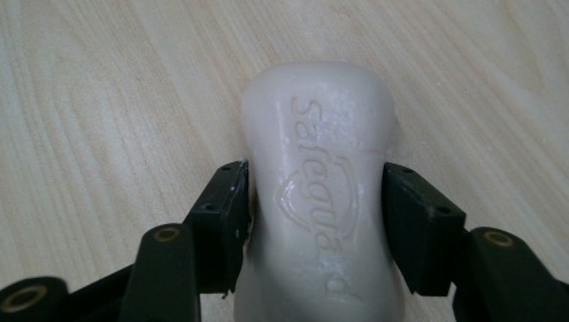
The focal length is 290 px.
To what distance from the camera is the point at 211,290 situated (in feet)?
0.24

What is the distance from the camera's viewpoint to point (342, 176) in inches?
3.06

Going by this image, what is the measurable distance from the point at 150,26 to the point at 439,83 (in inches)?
4.90

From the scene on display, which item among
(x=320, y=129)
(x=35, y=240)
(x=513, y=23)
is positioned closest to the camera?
(x=320, y=129)

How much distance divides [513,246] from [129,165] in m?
0.12

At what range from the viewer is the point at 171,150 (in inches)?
4.47

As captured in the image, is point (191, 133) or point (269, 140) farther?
point (191, 133)

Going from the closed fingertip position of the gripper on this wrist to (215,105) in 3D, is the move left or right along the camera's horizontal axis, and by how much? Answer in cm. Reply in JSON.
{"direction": "left", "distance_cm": 3.6}

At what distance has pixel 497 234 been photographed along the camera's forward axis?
65 millimetres

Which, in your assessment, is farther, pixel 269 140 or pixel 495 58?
pixel 495 58

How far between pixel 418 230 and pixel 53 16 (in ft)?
0.53

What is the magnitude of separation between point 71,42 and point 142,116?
0.152 ft

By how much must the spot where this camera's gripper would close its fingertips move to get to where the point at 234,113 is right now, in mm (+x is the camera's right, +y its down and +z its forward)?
(-29, -25, 4)

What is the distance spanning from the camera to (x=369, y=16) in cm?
12.6

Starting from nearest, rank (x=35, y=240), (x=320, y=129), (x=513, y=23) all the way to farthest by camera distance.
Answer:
1. (x=320, y=129)
2. (x=35, y=240)
3. (x=513, y=23)

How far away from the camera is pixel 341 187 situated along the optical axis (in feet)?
0.25

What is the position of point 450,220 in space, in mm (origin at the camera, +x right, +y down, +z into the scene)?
(37, 13, 64)

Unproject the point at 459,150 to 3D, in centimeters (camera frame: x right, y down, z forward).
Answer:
(7.1, -0.4, 11.7)

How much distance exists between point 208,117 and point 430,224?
0.09 metres

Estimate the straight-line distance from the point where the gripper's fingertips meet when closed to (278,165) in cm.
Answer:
3.5

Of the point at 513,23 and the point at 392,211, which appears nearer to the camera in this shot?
the point at 392,211

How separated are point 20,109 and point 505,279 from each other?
6.46 inches

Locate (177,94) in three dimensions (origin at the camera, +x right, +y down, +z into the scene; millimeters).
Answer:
(-43, -27, 118)

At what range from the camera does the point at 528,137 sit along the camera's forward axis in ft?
0.39

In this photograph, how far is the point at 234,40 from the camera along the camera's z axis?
12.2cm

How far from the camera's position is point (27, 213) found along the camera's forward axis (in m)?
0.11

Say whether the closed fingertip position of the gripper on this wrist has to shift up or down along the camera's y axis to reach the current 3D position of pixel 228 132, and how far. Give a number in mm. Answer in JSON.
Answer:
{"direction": "up", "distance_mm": 18}
